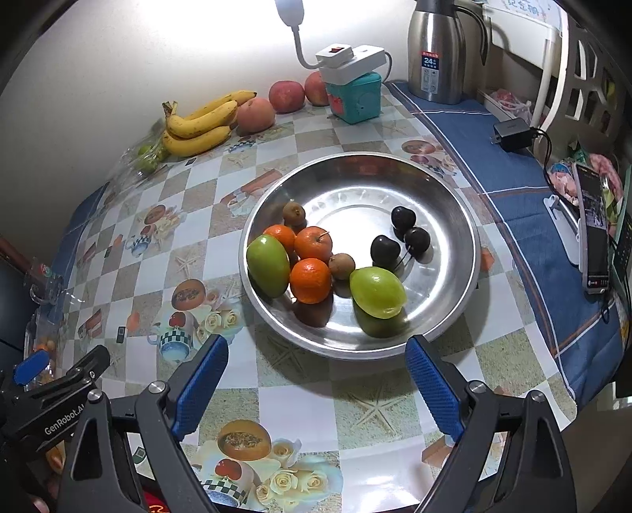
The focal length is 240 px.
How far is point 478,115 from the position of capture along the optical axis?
32.9 cm

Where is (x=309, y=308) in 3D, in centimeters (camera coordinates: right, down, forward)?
(-0.5, 3.4, 22.0)

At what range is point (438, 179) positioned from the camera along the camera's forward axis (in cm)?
22.4

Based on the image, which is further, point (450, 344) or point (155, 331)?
point (155, 331)

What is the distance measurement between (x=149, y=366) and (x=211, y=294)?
0.122m

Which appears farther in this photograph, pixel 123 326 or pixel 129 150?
pixel 129 150

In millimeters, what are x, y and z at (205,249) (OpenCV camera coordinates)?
(-137, -27, 281)

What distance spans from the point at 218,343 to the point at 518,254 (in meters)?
0.294

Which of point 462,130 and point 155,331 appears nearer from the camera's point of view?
point 155,331

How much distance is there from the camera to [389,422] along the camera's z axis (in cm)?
15.8

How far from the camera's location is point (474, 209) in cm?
23.4

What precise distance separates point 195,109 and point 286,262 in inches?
19.54

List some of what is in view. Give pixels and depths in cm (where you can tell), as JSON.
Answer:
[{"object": "steel bowl", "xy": [454, 220], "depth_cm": 21.3}, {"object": "steel thermos", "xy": [436, 51]}, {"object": "green fruit", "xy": [377, 292], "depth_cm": 18.2}, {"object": "teal box", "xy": [355, 96], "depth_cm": 30.1}]

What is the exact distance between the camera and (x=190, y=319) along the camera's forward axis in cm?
24.0

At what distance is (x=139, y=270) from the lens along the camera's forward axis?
293 mm

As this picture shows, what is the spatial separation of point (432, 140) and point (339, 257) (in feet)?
0.852

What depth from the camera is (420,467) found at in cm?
13.1

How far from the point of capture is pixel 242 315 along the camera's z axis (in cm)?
23.2
